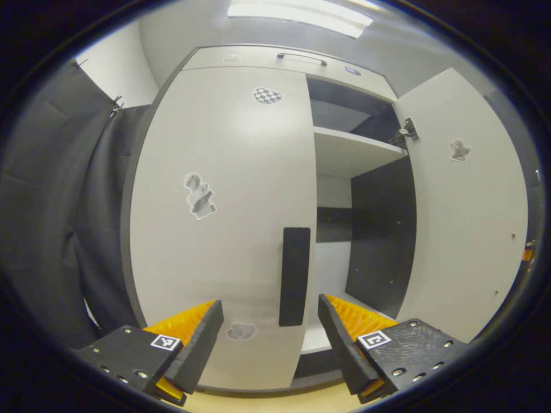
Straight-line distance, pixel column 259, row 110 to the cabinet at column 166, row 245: 10.3 in.
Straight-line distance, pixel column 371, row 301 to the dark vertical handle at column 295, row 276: 16.4 in.
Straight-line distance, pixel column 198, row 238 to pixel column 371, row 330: 8.5 in.
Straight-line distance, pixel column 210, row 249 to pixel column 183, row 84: 13.0 in.
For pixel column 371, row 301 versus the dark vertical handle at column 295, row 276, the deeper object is pixel column 371, row 301.
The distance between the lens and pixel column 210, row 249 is 8.5 in.
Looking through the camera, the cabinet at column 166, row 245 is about 8.1 in away.
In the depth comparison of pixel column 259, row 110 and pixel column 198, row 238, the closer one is pixel column 198, row 238.
